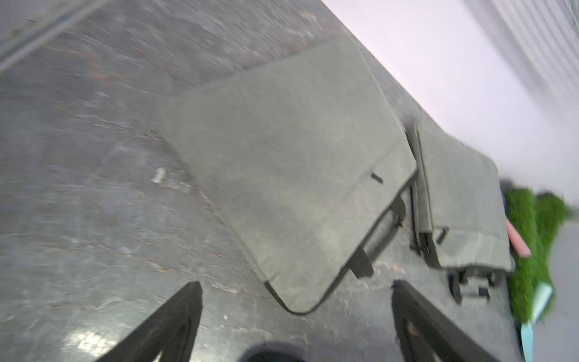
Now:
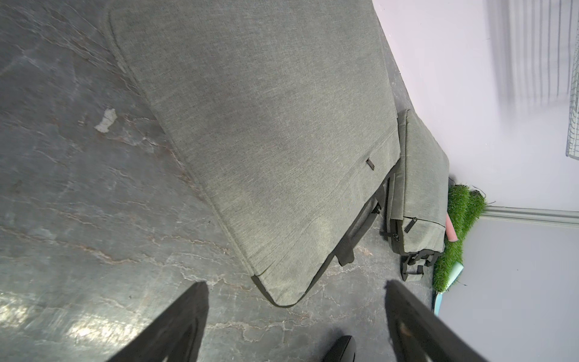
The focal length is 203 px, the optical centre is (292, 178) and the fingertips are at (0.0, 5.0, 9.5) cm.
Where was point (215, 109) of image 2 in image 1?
[224, 154]
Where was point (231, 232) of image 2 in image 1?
[243, 244]
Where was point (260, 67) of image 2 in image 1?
[255, 119]
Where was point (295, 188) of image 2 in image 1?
[294, 205]
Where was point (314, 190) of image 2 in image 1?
[314, 206]
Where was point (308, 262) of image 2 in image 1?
[318, 273]
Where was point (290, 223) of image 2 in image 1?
[293, 235]
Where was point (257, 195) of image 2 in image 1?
[260, 213]
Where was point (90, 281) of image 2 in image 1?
[149, 283]
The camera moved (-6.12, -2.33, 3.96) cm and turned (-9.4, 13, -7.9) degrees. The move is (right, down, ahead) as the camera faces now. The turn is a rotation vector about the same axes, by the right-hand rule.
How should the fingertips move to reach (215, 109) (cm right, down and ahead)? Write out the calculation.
Match in image 1: (224, 154)
Lens distortion: small
Without the rotation = (224, 154) rotated by (9.4, -13, 7.9) degrees = (171, 100)
Shift in x = 171 − 215 = -44 px
Pixels from centre = 171 − 292 = -121 px
Depth = (focal length × move right − pixels from centre × move ahead) ÷ shift = (203 × (-6.12) − (-121) × 3.96) ÷ (-44) = (-1242.36 − (-479.16)) ÷ (-44) = -763.2 ÷ (-44) = 17.3 cm
Right of the camera ≈ -6.5 cm
Down from the camera ≈ -5.5 cm
Offset = (right, down, depth) − fingertips = (-6.5, -5.5, 17.3) − (0.0, 5.0, 9.5) = (-6.5, -10.5, 7.8) cm
Between the fingers? no
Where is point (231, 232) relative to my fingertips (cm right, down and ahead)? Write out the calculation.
Match in image 1: (243, 244)
Lens distortion: small
Without the rotation = (243, 244) rotated by (9.4, -13, 7.9) degrees = (186, 202)
Shift in x = 186 − 231 = -45 px
Pixels from centre = 186 − 292 = -106 px
Depth = (focal length × move right − pixels from centre × move ahead) ÷ shift = (203 × (-6.12) − (-106) × 3.96) ÷ (-45) = (-1242.36 − (-419.76)) ÷ (-45) = -822.6 ÷ (-45) = 18.3 cm
Right of the camera ≈ -5.4 cm
Down from the camera ≈ 4.5 cm
Offset = (right, down, depth) − fingertips = (-5.4, 4.5, 18.3) − (0.0, 5.0, 9.5) = (-5.4, -0.5, 8.8) cm
Between the fingers? no
